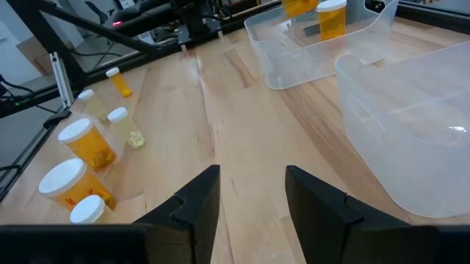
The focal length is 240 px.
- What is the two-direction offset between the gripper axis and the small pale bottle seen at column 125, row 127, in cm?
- Left by 16.3 cm / down by 5.3 cm.
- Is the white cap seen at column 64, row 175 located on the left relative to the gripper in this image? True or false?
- True.
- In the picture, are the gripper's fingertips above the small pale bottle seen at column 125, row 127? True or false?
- False.
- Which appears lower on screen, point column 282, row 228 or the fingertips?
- Point column 282, row 228.
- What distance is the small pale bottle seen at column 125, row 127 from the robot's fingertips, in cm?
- 27.7 cm.
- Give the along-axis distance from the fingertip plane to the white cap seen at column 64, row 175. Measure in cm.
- 11.0 cm.
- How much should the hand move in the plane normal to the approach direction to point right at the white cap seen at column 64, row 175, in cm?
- Left by 18.0 cm / down by 6.7 cm.
